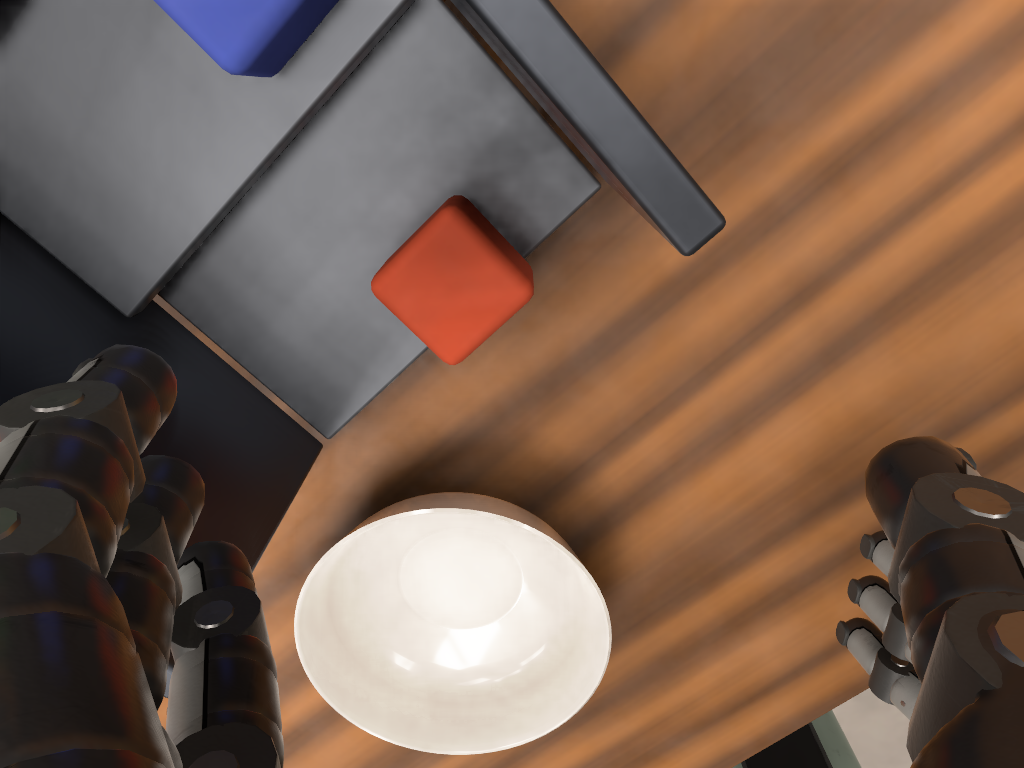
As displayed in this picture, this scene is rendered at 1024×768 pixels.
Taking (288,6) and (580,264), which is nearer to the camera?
(288,6)

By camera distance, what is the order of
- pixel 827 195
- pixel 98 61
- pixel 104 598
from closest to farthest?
pixel 104 598
pixel 98 61
pixel 827 195

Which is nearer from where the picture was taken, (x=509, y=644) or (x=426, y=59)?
(x=426, y=59)

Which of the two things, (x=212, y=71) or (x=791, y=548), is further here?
(x=791, y=548)

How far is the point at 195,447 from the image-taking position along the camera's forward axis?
0.267 meters

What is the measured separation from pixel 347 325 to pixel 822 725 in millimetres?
974

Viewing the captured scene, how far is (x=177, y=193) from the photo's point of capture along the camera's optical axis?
10.36 inches

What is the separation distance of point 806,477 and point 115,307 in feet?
1.131

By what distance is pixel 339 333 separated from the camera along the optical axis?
31.6 cm

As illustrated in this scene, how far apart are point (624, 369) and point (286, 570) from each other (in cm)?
22.7

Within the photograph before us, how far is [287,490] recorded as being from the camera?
29.3 centimetres

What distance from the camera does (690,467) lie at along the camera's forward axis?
365 millimetres

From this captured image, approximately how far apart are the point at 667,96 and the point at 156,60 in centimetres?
20.2

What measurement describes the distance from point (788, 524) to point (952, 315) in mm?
136

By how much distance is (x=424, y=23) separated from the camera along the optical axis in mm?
266

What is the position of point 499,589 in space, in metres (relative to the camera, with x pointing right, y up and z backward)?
(-0.007, -0.118, -0.389)

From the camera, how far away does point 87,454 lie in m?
0.087

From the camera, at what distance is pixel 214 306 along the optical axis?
0.312 m

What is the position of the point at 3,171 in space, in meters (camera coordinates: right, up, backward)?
(-0.195, 0.082, -0.261)

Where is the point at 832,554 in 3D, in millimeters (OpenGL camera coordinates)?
(182, -97, -386)

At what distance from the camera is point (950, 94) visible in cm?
29.2

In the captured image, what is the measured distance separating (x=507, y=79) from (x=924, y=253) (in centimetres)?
21.0

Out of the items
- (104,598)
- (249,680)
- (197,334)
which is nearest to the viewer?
(104,598)
